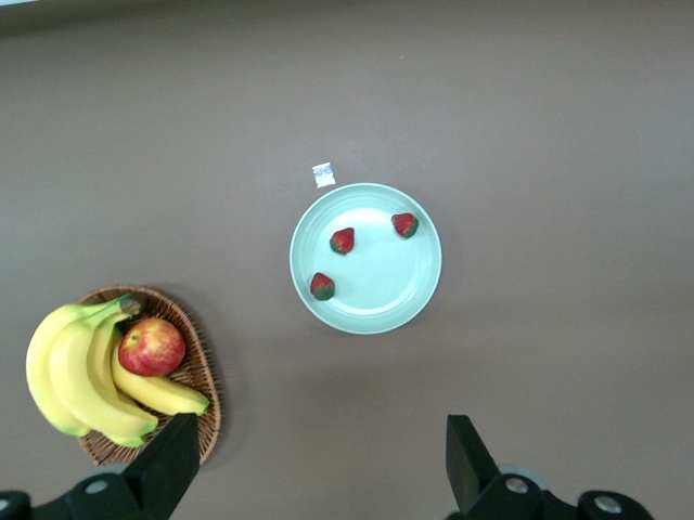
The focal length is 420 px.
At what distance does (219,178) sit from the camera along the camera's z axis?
22.36 inches

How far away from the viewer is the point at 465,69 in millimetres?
549

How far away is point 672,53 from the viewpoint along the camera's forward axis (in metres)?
0.539

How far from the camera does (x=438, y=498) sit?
1.920ft

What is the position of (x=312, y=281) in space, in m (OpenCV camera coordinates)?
(-0.049, 0.022, 0.553)

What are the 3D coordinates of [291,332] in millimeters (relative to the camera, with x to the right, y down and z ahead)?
(-82, 93, 579)

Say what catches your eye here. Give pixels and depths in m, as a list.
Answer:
- plate (365, 314): 0.566 m
- small white tag (324, 174): 0.564 m

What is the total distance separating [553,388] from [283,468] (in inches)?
15.43

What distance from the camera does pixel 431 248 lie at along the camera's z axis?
1.805ft

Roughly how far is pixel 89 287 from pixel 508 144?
60.6cm

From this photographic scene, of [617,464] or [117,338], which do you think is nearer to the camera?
[117,338]

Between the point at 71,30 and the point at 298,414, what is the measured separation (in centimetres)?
60.6

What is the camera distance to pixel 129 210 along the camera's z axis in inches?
22.61

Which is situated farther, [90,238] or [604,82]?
[90,238]

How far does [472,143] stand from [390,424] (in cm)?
39.8

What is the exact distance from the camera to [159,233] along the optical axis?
0.575 meters

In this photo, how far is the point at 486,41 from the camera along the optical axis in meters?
0.545

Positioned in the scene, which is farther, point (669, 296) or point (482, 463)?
point (669, 296)
